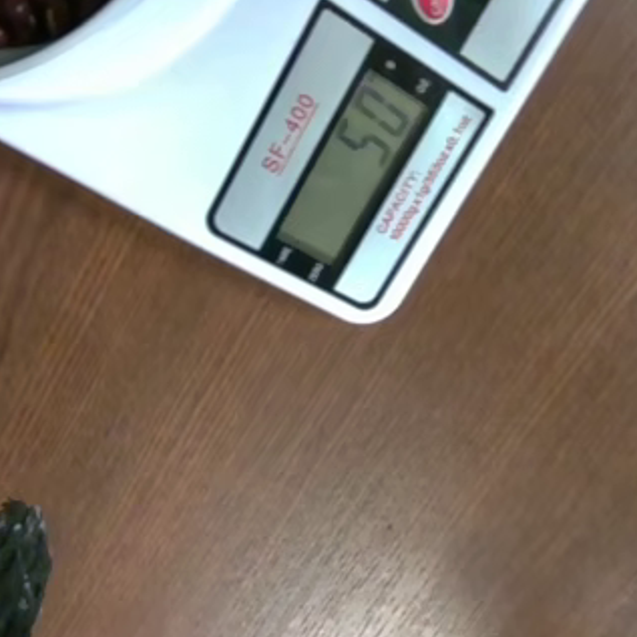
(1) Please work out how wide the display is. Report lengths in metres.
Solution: 0.018 m
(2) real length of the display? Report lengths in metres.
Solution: 0.052 m
